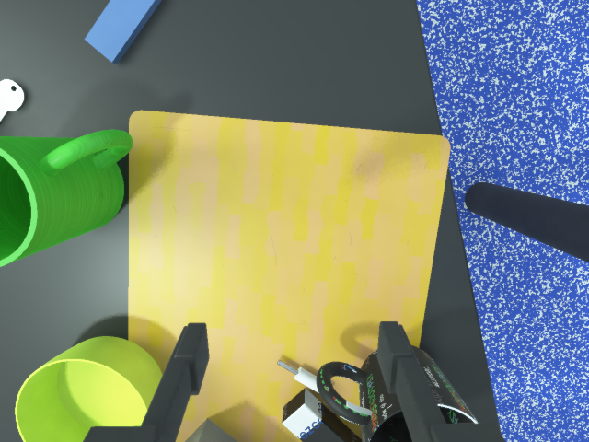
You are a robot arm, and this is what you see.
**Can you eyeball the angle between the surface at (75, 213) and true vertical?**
0 deg

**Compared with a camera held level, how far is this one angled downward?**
79 deg

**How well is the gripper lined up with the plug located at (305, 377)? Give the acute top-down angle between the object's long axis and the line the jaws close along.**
32 deg

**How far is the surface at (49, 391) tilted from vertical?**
9 deg

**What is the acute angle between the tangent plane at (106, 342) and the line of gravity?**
9 deg

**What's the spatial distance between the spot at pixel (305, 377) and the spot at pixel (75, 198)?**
20.2 centimeters

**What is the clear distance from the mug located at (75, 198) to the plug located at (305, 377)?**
16.4 centimeters

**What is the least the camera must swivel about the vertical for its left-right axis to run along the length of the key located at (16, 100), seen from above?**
49 deg

